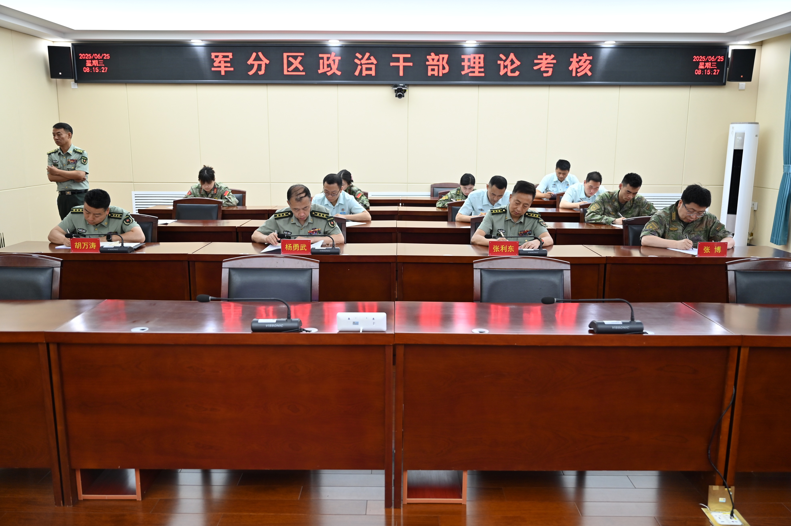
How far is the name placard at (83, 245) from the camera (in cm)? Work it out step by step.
Endpoints: (70, 245), (100, 245)
Physical size ≈ 20.0 cm
Size in the image = 100 - 70 = 30 px
Focal length ≈ 660 px
Depth = focal length * physical size / size in the image = 660 * 20.0 / 30 = 440.0 cm
